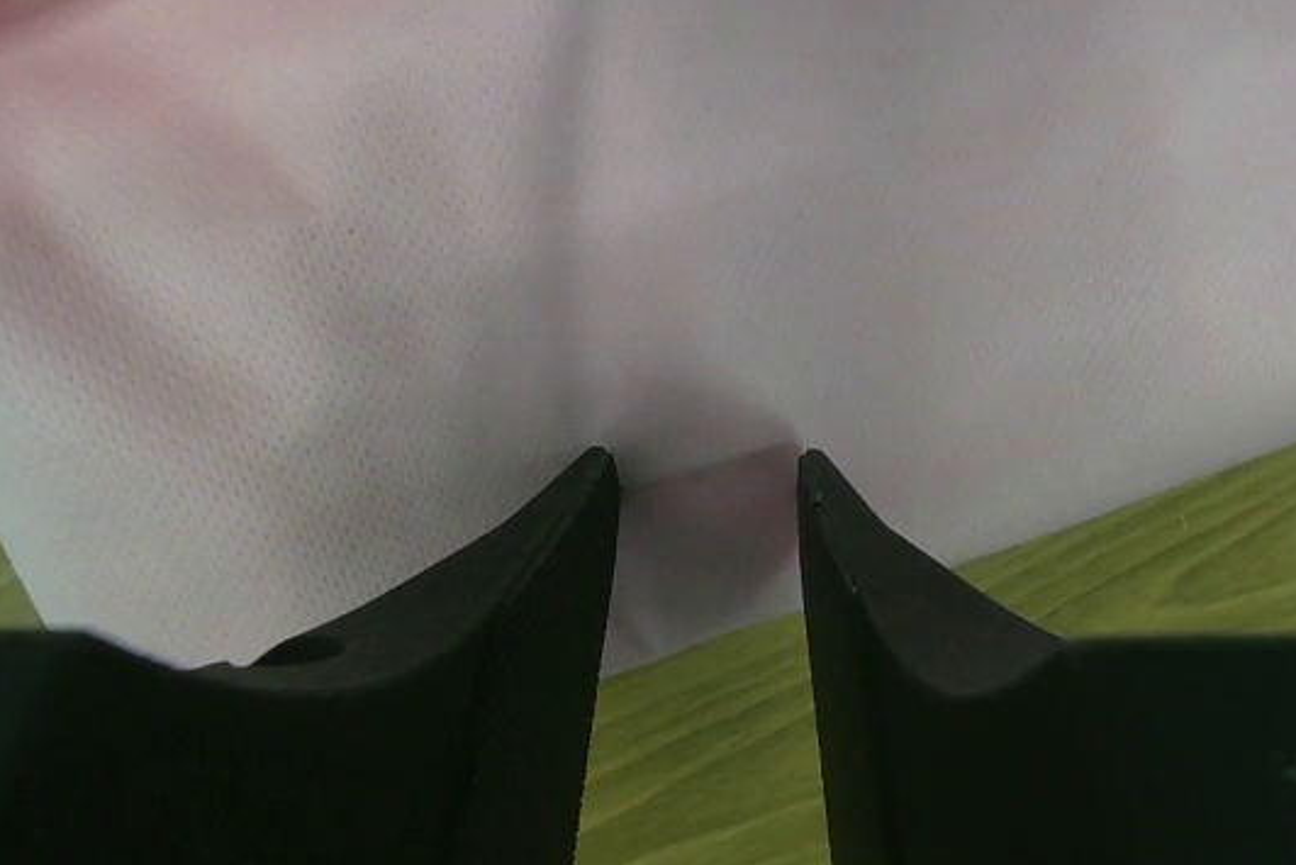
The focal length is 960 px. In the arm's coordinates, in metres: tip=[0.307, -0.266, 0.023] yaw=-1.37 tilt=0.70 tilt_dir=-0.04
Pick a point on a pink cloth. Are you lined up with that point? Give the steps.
Pink cloth: pixel (1014, 132)
Going straight down, the gripper lands at: (695, 460)
Offset right in the picture ≈ 0.052 m
Offset up in the picture ≈ 0.053 m
Picture right, in the arm's axes = (cos(yaw), sin(yaw)) = (cos(-1.37), sin(-1.37)) = (0.199, -0.980)
Picture up, in the arm's axes = (-sin(yaw), cos(yaw)) = (0.980, 0.199)
Move = offset right × picture right + offset up × picture up = 0.052 × (0.199, -0.980) + 0.053 × (0.980, 0.199) = (0.062, -0.040) m
Goal = tip + move = (0.307, -0.266) + (0.062, -0.040) = (0.369, -0.306) m
Length of the move = √(0.062² + (-0.040)²) = 0.074 m
Lined up (within 0.02 m)? 0.074 ≥ 0.02, so no
